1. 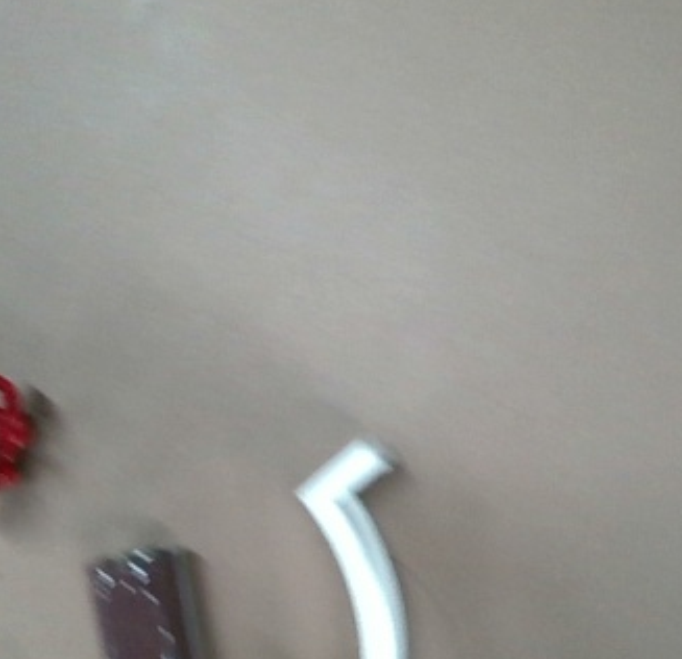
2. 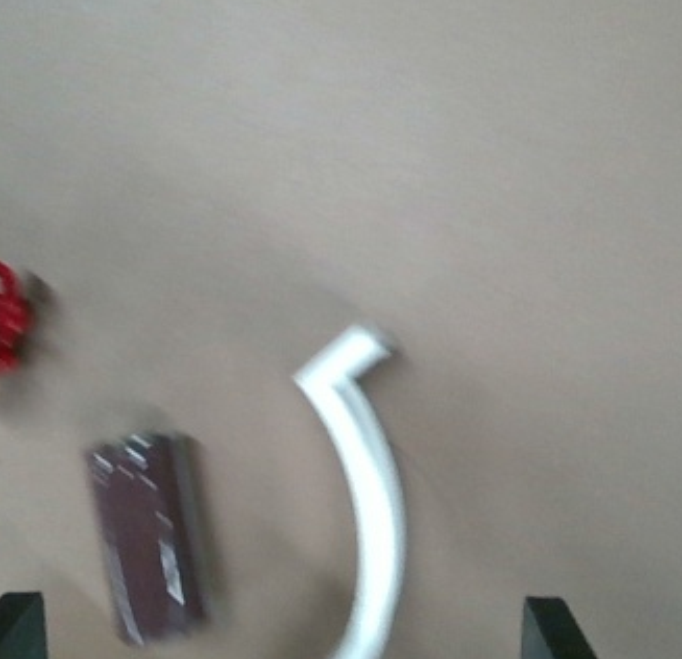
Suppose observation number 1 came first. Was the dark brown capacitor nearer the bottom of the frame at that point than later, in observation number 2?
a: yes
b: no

a

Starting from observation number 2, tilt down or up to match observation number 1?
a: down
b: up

b

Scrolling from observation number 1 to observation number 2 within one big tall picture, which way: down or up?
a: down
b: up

a

